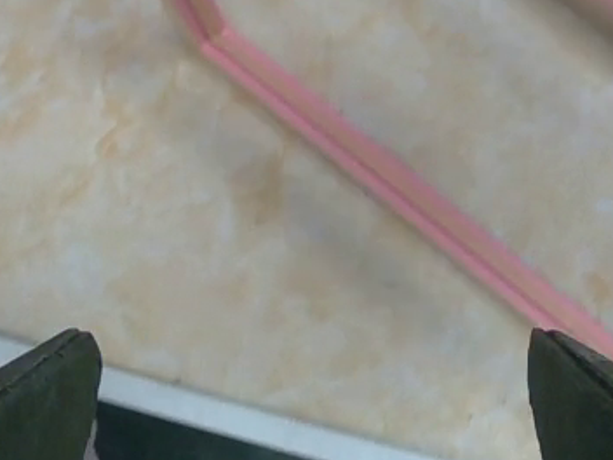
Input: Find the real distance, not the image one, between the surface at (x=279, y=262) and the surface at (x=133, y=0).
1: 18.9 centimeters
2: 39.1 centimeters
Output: 1
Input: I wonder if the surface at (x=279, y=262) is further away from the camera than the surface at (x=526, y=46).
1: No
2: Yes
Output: 1
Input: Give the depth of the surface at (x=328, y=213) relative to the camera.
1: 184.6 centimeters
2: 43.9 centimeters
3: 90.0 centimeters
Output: 2
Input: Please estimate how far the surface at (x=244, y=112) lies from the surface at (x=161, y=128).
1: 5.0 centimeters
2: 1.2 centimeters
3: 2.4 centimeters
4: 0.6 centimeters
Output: 1
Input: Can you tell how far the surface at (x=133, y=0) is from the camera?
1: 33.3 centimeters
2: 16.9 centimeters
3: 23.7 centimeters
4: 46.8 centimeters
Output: 4
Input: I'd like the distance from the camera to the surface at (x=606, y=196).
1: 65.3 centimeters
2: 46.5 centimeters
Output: 2
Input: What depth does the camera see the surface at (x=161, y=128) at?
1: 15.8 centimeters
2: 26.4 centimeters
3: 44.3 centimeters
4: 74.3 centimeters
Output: 3
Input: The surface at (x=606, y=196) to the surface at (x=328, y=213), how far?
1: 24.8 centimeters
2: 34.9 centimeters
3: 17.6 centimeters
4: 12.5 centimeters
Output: 3
